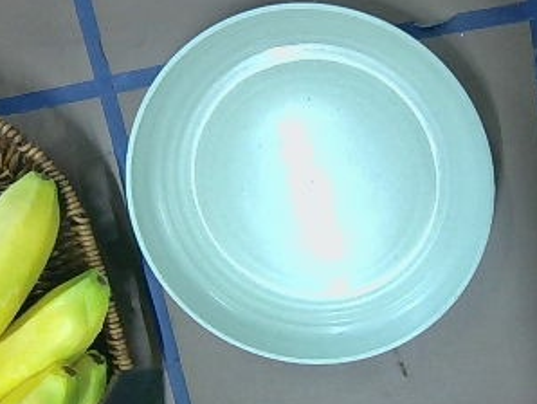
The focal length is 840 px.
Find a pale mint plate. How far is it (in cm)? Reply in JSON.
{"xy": [312, 172], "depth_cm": 45.9}
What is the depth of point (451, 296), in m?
0.45
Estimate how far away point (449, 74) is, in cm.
42.1
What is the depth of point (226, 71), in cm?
44.4
